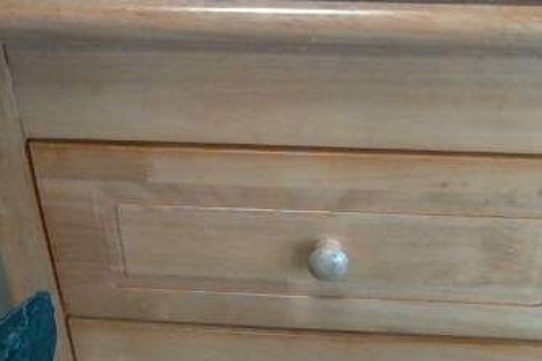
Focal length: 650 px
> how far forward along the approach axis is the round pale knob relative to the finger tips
Approximately 23.8 cm
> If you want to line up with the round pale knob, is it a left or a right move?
Right
